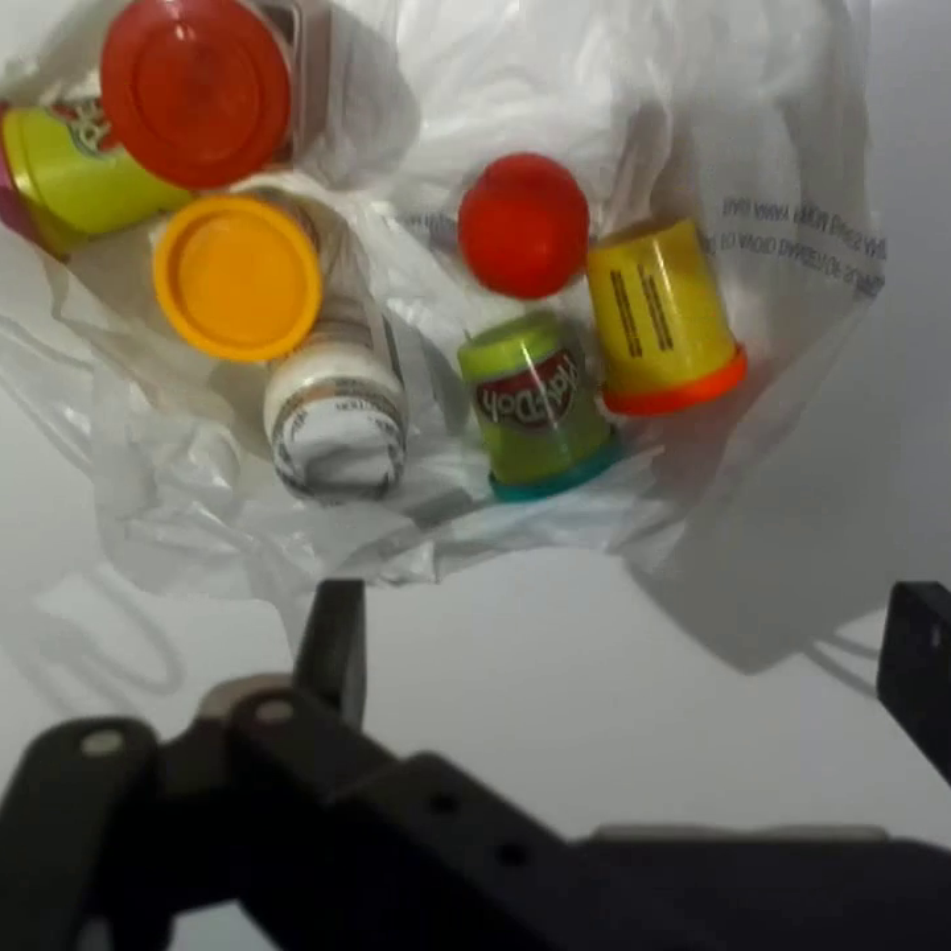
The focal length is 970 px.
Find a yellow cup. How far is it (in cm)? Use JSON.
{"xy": [659, 311], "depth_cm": 31.8}
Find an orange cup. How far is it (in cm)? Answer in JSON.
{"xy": [237, 279], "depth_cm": 29.9}
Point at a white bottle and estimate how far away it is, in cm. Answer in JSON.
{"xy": [336, 429], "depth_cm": 28.9}
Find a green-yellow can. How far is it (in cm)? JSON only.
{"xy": [534, 402], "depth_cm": 33.4}
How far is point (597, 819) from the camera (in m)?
0.48
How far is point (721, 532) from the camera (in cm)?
40.8
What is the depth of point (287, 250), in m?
0.29
